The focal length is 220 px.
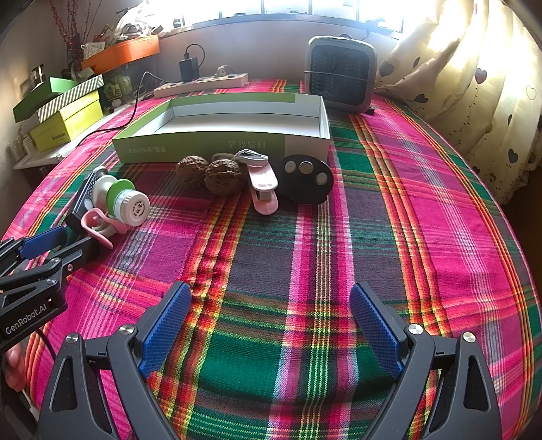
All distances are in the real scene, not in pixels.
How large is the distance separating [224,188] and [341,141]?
0.16 meters

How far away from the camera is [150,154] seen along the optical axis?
0.20 metres

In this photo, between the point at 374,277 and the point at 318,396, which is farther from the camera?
the point at 374,277

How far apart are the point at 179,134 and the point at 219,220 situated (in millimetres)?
100

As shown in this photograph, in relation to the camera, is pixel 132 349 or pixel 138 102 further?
pixel 138 102

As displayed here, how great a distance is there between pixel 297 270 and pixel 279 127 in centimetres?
19.9

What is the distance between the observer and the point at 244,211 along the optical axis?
16.2cm

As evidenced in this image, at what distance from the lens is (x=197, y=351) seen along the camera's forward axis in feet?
0.30

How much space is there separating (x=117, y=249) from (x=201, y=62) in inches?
26.77

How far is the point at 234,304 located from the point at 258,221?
2.50 inches

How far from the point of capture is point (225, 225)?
151 millimetres

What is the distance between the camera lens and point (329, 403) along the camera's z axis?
7.3 centimetres

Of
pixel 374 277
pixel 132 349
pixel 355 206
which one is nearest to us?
pixel 132 349

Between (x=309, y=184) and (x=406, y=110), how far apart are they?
472 mm

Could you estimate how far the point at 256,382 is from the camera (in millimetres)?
82

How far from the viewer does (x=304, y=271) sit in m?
0.13

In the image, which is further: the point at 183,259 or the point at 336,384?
the point at 183,259

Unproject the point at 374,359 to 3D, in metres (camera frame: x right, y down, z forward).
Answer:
(0.055, 0.072, 0.086)

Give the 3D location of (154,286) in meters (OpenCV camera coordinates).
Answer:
(-0.073, 0.041, 0.117)

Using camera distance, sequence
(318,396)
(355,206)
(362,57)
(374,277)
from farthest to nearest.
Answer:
(362,57), (355,206), (374,277), (318,396)

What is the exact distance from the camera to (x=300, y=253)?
5.32 inches

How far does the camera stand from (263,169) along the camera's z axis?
0.16 metres

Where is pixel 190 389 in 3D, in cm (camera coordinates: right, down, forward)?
(-3.9, 8.3, 7.7)
